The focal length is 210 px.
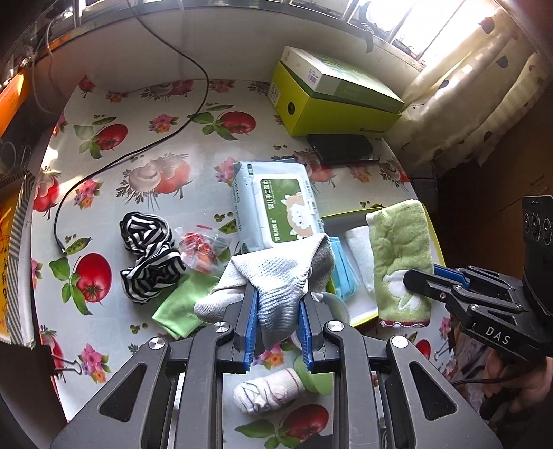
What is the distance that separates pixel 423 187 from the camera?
2.229 feet

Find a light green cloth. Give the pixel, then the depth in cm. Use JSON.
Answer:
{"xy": [179, 304], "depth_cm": 21.0}

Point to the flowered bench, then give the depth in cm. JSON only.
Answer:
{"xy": [144, 192], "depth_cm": 26.3}

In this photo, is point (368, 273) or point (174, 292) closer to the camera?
point (174, 292)

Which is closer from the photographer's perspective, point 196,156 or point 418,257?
point 418,257

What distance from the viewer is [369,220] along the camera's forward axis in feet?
0.61

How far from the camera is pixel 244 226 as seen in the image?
24.6cm

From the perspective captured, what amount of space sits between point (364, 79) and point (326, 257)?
0.39 meters

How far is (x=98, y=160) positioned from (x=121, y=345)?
0.29 m

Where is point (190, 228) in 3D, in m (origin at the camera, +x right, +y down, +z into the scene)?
(-0.111, -0.004, 0.265)

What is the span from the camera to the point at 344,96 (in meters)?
0.30

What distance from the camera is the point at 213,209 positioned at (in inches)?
11.17

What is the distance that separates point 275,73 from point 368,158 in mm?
269

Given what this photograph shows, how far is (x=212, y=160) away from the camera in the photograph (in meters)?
0.31

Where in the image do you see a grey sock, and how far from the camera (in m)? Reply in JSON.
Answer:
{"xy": [279, 276], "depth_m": 0.107}

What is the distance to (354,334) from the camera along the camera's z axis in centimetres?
7.3

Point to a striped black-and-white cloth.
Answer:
[148, 256]

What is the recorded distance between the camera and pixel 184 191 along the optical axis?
0.28 metres

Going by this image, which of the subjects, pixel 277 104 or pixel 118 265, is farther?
pixel 277 104

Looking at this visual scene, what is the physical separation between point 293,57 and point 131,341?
0.51 metres

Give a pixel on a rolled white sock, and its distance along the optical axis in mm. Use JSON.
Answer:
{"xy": [268, 394], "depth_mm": 181}

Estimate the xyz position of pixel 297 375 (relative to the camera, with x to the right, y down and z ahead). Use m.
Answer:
(0.025, 0.165, 0.202)
